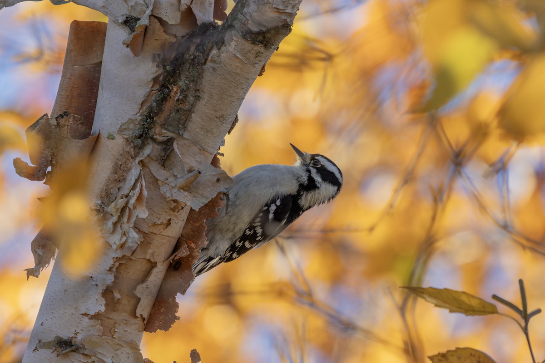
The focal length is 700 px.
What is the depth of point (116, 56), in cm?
51.2
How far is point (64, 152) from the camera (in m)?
0.51
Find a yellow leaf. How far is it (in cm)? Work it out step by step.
Position in the image: (454, 300)
Edge pixels: (401, 287), (496, 311)
Size in pixels = √((496 − 401)² + (311 − 287)²) = 98 px
Actual size ≈ 6.5 cm
Depth = focal length × actual size / size in pixels = 700 × 6.5 / 98 = 46.4 cm
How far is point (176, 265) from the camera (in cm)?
54.3
